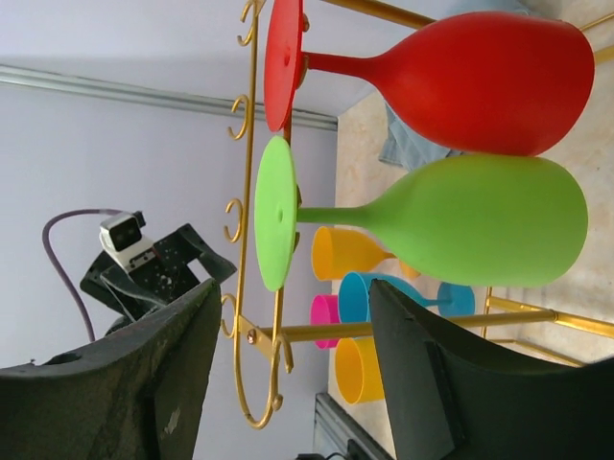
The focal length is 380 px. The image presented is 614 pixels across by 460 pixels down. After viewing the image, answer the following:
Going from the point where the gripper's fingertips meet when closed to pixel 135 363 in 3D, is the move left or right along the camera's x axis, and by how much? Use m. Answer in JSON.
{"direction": "left", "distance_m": 0.029}

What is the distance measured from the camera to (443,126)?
211 millimetres

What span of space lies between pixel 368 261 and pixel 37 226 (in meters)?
0.712

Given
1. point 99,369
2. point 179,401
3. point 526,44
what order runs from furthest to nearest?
point 526,44
point 179,401
point 99,369

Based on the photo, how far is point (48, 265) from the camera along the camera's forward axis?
808 millimetres

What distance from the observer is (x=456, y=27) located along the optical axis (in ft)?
0.649

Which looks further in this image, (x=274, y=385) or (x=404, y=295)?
(x=274, y=385)

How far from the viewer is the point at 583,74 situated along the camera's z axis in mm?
202

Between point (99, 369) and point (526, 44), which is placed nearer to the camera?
point (99, 369)

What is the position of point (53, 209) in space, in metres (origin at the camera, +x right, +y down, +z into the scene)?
(-0.553, -0.052, 0.810)

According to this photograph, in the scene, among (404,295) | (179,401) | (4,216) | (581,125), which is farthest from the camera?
(4,216)

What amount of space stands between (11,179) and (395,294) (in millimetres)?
940

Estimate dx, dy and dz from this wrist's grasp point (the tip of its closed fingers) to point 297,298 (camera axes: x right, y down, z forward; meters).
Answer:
(-0.020, 0.153, 0.848)

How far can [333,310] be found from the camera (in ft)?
1.794

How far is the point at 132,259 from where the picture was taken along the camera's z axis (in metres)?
0.499

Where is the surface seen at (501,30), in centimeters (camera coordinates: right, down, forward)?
(10.2, -10.7, 19.6)

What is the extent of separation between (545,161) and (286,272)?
17.0 centimetres

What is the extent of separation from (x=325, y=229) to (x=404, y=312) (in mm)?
483

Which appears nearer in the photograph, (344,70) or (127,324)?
(344,70)

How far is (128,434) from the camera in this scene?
67 millimetres

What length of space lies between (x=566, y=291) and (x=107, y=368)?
1.442 feet

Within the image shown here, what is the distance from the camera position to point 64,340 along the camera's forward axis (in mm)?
819

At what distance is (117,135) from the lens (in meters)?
0.852

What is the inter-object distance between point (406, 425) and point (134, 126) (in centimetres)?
92.5

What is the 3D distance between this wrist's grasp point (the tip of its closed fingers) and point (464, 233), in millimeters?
97

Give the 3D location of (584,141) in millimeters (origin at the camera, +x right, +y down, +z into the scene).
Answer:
(278, -92, 372)

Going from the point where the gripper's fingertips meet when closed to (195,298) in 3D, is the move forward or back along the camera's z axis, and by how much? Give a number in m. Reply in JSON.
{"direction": "back", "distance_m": 0.033}
